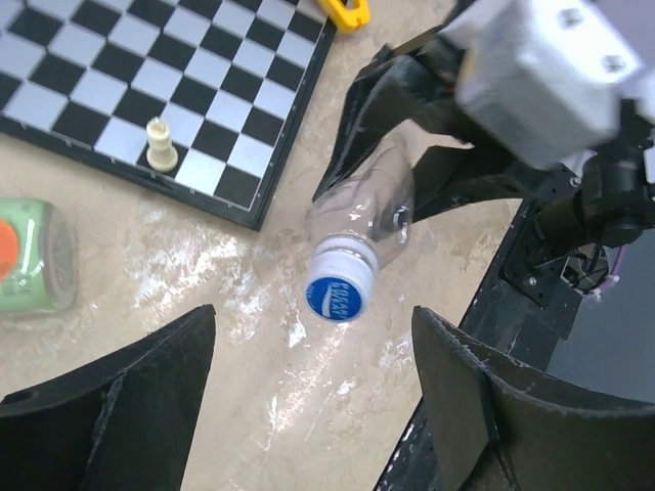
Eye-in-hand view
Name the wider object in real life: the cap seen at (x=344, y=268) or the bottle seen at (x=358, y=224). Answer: The bottle
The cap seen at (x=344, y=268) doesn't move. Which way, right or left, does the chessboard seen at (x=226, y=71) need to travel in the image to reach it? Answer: Right
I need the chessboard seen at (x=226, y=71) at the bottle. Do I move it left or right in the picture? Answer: Right
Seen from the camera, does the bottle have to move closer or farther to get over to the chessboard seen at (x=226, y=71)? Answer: Farther
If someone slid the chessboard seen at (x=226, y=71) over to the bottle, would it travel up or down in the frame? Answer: Down
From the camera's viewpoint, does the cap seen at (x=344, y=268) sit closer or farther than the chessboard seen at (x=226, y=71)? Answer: Closer
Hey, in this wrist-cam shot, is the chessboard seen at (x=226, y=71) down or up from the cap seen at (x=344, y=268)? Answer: Up
